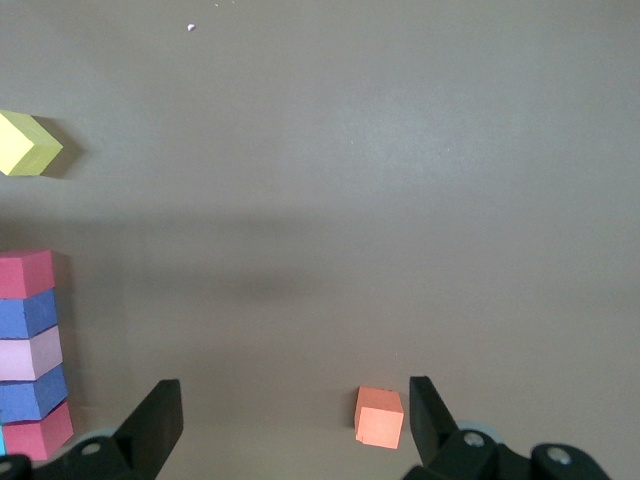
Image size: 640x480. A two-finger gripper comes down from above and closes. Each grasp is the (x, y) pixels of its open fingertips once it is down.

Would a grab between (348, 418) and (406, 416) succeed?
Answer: Yes

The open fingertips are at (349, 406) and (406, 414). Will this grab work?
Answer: Yes

